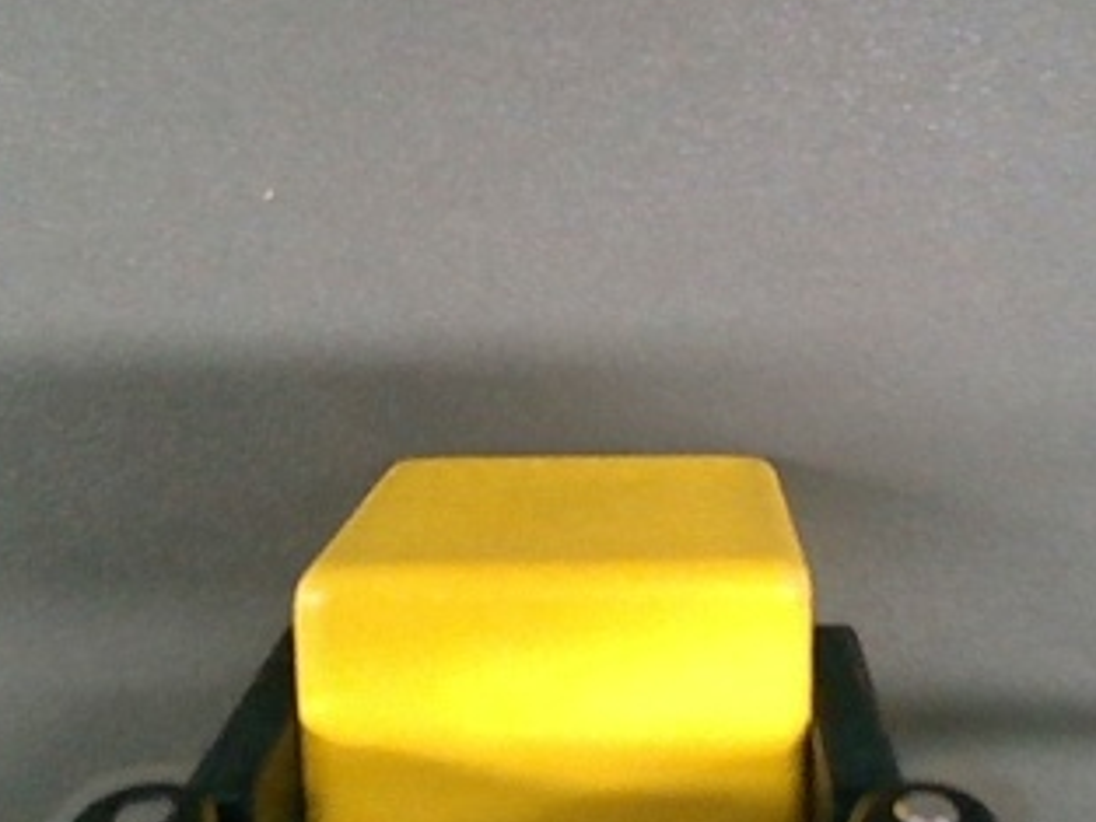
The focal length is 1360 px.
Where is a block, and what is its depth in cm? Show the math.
Pixel: (555, 736)
Edges: (302, 757), (810, 757)
Span in pixels = 810 − 302 = 508 px
Actual span ≈ 4.9 cm
Distance from the camera = focal length × actual span ÷ span in pixels = 1360 × 4.9 ÷ 508 = 13.1 cm
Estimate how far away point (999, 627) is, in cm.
17.5
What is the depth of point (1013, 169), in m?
0.17
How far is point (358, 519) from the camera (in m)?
0.15
